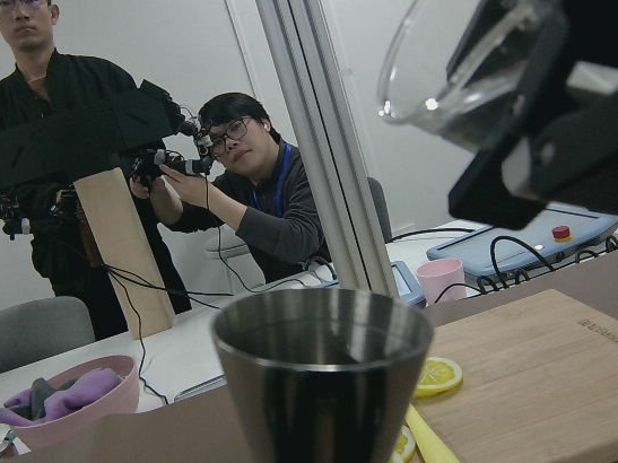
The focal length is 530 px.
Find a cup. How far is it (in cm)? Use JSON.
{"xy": [437, 273], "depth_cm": 84.3}
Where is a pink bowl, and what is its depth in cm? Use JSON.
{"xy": [121, 400], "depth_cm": 76.1}
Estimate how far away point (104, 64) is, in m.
1.68
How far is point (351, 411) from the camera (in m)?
0.15
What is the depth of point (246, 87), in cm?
244.1
